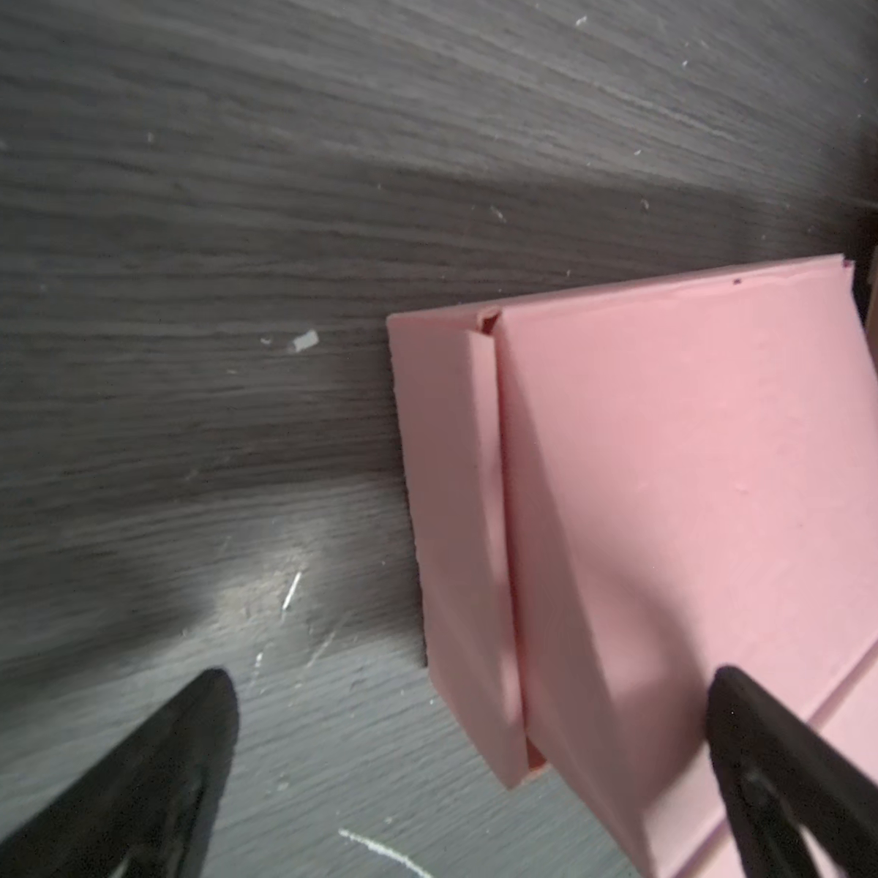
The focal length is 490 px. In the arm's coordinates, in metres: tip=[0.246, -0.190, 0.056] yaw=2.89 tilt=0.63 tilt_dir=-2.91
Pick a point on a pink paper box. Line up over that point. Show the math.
Pink paper box: at (664, 525)
Spot straight below the gripper: (365, 592)
Offset right in the picture ≈ 0.040 m
Offset up in the picture ≈ 0.029 m
Picture right, in the arm's axes = (cos(yaw), sin(yaw)) = (cos(2.89), sin(2.89)) = (-0.969, 0.249)
Picture up, in the arm's axes = (-sin(yaw), cos(yaw)) = (-0.249, -0.969)
Move = offset right × picture right + offset up × picture up = 0.040 × (-0.969, 0.249) + 0.029 × (-0.249, -0.969) = (-0.046, -0.018) m
Goal = tip + move = (0.246, -0.190) + (-0.046, -0.018) = (0.200, -0.208) m
Distance to move = √((-0.046)² + (-0.018)²) = 0.049 m
Lined up to begin with (within 0.02 m)? 0.049 ≥ 0.02, so no
